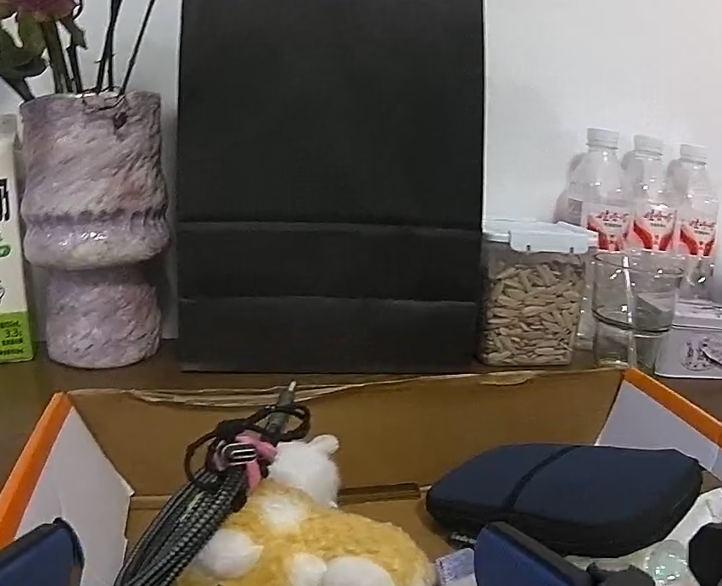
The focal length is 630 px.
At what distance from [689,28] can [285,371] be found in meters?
0.598

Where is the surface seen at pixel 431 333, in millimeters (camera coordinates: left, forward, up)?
(-61, 542, -34)

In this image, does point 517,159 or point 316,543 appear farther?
point 517,159

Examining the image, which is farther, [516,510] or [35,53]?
[35,53]

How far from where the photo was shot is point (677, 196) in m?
0.634

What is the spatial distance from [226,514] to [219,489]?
0.036 ft

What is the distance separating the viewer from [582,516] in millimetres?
232

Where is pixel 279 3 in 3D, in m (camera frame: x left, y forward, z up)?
(0.060, 0.484, 0.241)

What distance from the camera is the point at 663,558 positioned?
0.643 feet

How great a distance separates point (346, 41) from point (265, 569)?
1.361 ft

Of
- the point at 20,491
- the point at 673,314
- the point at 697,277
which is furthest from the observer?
the point at 697,277

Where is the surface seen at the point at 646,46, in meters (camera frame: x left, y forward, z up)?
(-0.325, 0.624, 0.282)

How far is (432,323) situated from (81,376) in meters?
0.306

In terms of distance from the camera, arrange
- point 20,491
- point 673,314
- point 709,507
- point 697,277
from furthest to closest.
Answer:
point 697,277
point 673,314
point 709,507
point 20,491

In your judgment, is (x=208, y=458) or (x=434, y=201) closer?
(x=208, y=458)

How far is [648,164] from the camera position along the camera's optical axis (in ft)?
2.072

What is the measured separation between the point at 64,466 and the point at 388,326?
12.96 inches

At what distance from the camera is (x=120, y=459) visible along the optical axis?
306mm

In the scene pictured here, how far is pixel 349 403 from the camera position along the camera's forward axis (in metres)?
0.329

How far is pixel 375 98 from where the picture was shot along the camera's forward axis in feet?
1.645

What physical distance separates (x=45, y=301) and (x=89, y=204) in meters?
0.140

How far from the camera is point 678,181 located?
63.7 centimetres

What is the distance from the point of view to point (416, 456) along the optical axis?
0.345m
